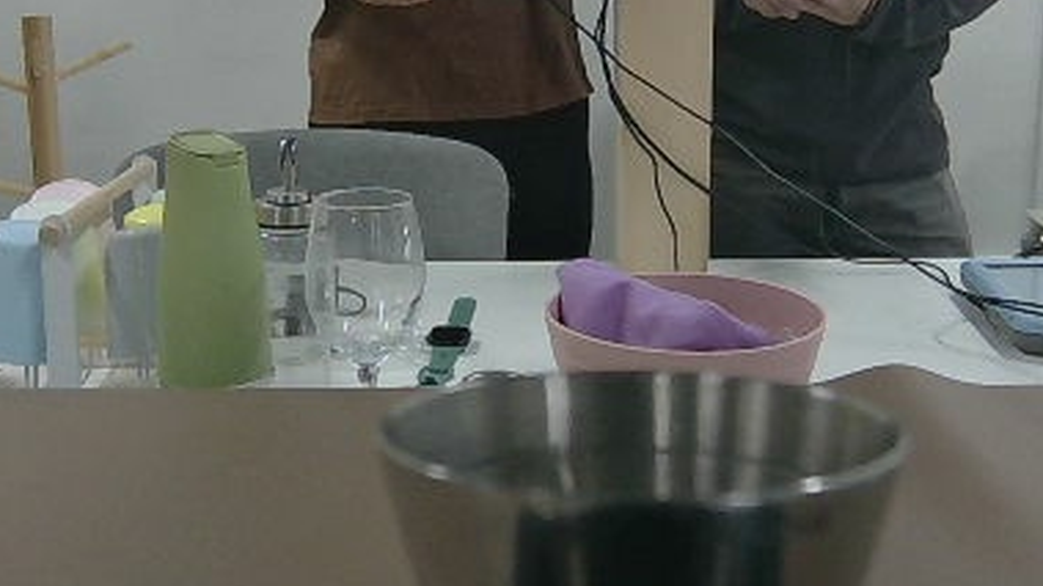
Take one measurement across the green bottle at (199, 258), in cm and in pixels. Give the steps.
True size ~ 5.7 cm
Edge pixels: (163, 258), (260, 258)
Apparent size = 260 - 163 = 97 px
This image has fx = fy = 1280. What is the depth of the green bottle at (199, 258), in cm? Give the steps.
Depth = focal length * true size / apparent size = 1280 * 5.7 / 97 = 75.2 cm
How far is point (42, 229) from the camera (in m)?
0.81
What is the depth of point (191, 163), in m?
0.76
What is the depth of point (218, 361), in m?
0.77
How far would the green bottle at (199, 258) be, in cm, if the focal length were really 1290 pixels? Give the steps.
Depth = focal length * true size / apparent size = 1290 * 5.7 / 97 = 75.8 cm
